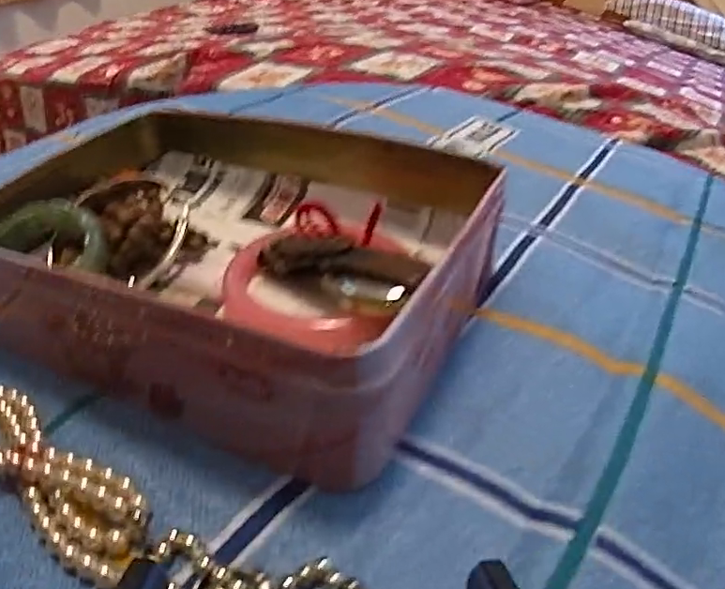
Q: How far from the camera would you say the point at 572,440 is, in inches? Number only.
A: 6.5
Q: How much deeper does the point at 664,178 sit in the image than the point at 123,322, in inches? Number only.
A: 7.6
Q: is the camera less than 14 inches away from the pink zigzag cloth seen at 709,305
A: Not in this picture
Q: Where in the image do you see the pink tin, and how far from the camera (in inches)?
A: 176,384, 6.1 inches
